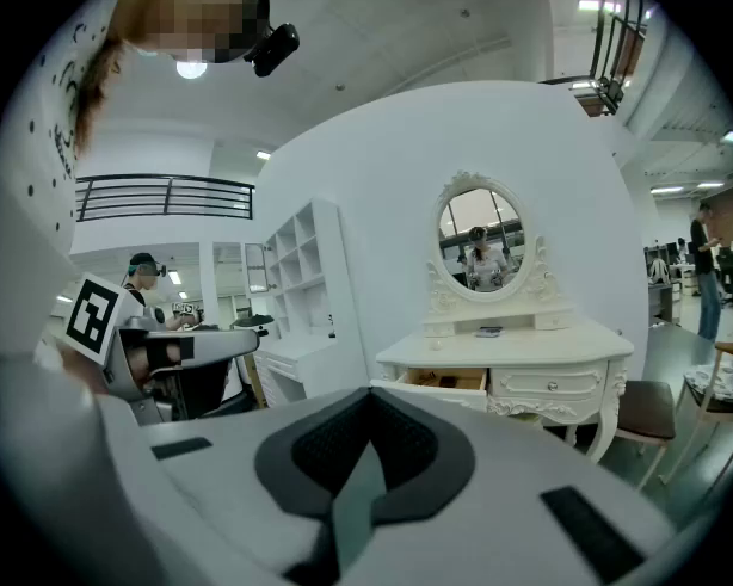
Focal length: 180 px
Measure the straight-line distance from the point at (265,380) to the point at (312,402). In mm, please. 1881
I want to know how far the point at (203,245) is from the camera. In mm, please. 2285
depth from camera for the drawer at (444,380)
In mm, please. 689
Work out how far the point at (365,240) is from the camera's viewpoint. In mm, please. 1348
